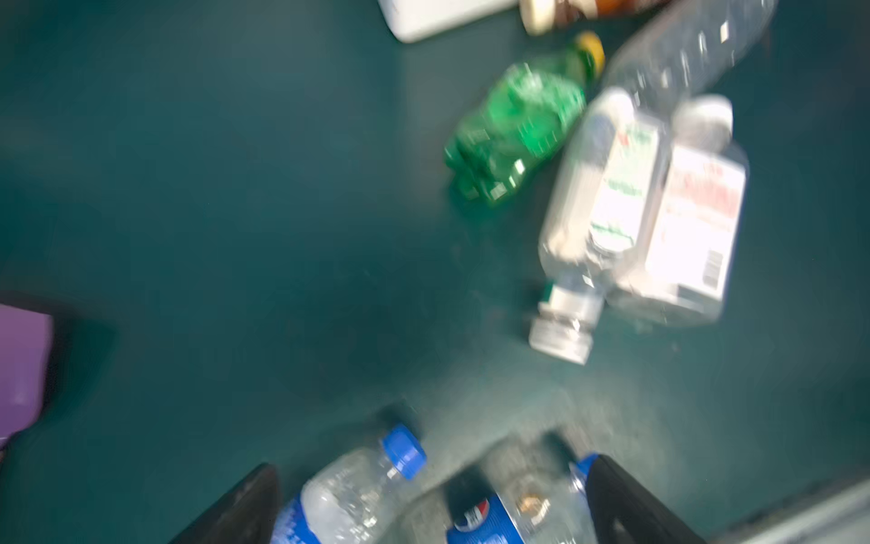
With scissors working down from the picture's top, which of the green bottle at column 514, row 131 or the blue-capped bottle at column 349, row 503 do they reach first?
the green bottle
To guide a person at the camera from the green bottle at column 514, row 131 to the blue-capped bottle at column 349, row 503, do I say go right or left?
left
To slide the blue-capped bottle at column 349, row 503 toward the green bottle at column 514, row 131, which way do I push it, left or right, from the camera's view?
right
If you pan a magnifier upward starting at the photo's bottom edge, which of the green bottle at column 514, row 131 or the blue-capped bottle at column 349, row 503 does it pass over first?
the blue-capped bottle
